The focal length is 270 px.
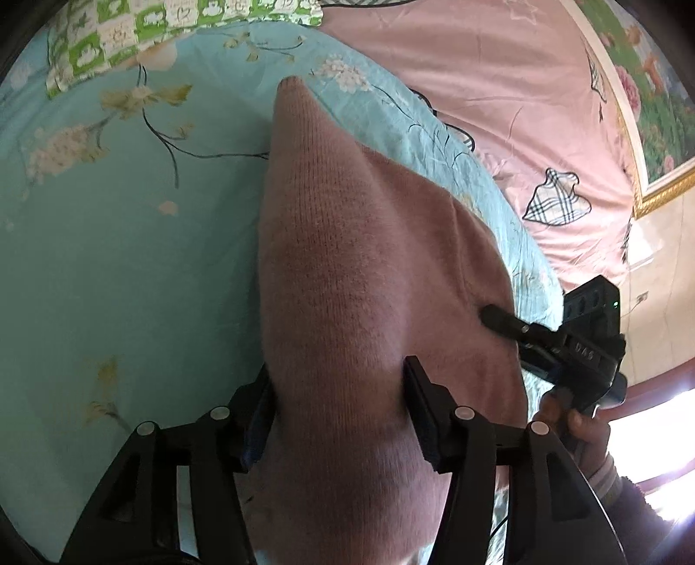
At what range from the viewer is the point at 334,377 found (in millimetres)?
92

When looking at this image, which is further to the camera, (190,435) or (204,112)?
(204,112)

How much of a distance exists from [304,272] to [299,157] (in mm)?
61

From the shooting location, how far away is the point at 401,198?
18.6cm

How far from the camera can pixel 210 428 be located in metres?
0.07

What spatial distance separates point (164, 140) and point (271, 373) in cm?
16.1

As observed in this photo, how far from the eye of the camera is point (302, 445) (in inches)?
3.45

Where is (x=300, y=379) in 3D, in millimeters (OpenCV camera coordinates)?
(-15, 33, 94)

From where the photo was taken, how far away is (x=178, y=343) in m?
0.11

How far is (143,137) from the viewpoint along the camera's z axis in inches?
4.68

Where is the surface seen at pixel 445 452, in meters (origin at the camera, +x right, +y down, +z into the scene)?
(0.030, 0.048, 0.065)

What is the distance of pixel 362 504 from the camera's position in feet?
0.25

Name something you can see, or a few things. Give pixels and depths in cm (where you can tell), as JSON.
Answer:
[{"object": "teal flowered bed sheet", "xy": [109, 260]}, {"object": "pink quilt", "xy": [499, 87], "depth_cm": 26.3}, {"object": "pink knitted sweater", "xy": [347, 260], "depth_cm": 10.7}]

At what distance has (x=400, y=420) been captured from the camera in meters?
0.10

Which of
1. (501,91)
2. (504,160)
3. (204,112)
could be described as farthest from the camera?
(504,160)

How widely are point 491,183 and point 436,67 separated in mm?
228

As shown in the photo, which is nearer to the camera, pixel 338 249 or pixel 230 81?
pixel 338 249

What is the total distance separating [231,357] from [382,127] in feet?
0.89
